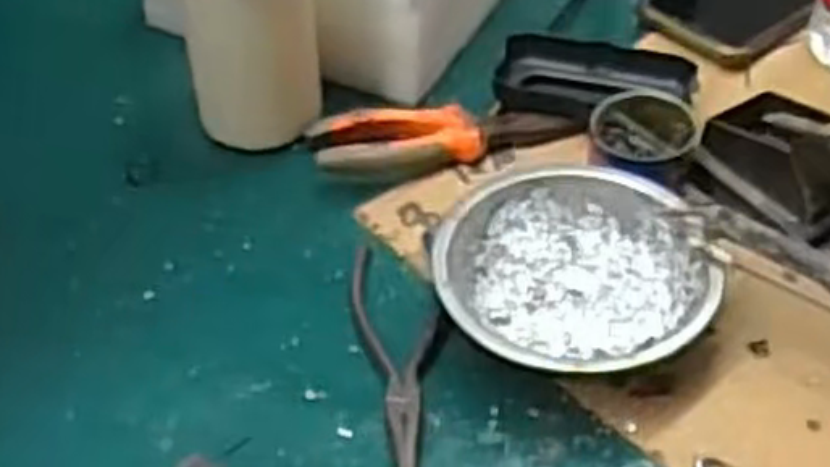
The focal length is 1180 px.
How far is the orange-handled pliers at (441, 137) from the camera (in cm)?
64.9
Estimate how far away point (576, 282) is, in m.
0.532
